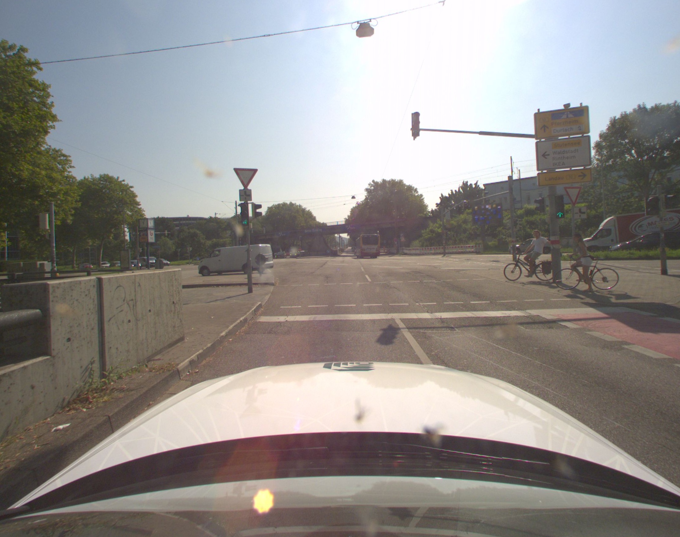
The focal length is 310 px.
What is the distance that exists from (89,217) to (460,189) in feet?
238

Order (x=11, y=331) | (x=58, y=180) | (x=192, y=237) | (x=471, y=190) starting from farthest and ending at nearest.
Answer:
(x=192, y=237) > (x=471, y=190) > (x=58, y=180) > (x=11, y=331)

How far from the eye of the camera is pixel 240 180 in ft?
35.1

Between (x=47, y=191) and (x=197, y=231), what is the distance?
5906 cm

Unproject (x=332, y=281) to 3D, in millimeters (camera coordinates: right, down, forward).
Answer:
(-323, 572, 14234)

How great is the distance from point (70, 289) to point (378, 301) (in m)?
6.79

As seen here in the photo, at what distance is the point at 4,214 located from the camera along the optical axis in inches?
738

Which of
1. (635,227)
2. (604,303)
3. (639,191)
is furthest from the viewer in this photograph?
(639,191)

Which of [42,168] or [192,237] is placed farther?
[192,237]

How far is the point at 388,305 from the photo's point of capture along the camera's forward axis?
7860mm

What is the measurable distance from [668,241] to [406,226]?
129 ft

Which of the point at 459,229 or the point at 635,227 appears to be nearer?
the point at 635,227

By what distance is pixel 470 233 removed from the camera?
4378 centimetres

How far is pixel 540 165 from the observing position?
10.5m

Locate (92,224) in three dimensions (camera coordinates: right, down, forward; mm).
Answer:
(-37618, -6623, 46967)

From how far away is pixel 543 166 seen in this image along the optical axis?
34.4 feet

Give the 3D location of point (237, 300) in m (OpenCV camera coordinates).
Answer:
(-3.13, 0.94, 9.52)

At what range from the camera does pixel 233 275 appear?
1826 centimetres

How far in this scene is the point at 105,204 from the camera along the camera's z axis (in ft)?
161

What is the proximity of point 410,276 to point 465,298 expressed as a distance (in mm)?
6862

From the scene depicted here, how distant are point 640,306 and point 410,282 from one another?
7.00 meters

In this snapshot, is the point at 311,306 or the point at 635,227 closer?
the point at 311,306

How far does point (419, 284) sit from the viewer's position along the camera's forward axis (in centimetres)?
1178
